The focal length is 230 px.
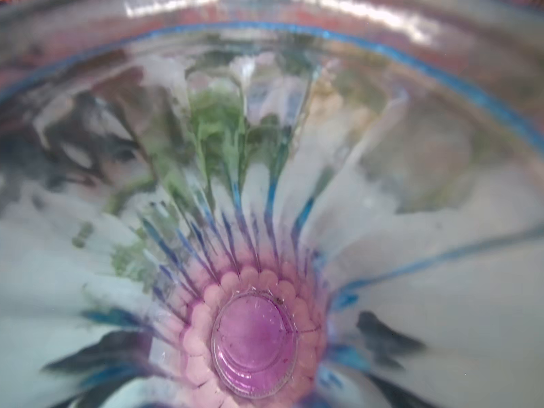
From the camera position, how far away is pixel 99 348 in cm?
15.5

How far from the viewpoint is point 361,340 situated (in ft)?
0.65

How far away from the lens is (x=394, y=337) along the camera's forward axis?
18.3 centimetres

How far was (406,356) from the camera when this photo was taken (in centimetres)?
17.3

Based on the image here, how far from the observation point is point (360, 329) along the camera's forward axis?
0.20 meters

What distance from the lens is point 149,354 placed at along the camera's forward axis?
18.3cm

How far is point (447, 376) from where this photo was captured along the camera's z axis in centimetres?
15.6
